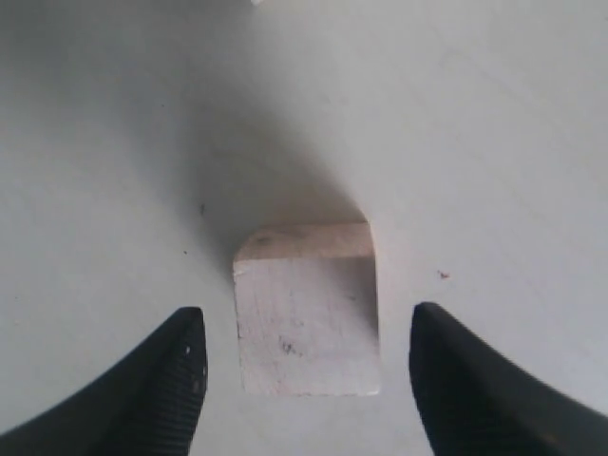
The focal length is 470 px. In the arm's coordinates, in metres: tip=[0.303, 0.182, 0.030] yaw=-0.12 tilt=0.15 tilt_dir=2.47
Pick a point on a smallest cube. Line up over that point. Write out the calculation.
Smallest cube: pixel (310, 319)
Spot straight below the gripper: (311, 326)
Gap right in the picture ≈ -0.001 m
Gap up in the picture ≈ 0.002 m
Picture right, in the arm's axes = (cos(yaw), sin(yaw)) = (cos(-0.12), sin(-0.12)) = (0.993, -0.120)
Picture up, in the arm's axes = (-sin(yaw), cos(yaw)) = (0.120, 0.993)
Move = gap right × picture right + gap up × picture up = -0.001 × (0.993, -0.120) + 0.002 × (0.120, 0.993) = (-0.001, 0.002) m
Target = tip + move = (0.303, 0.182) + (-0.001, 0.002) = (0.302, 0.184) m
Length of the move = √((-0.001)² + 0.002²) = 0.002 m
Lined up before the move (within 0.02 m)? 0.002 < 0.02, so yes
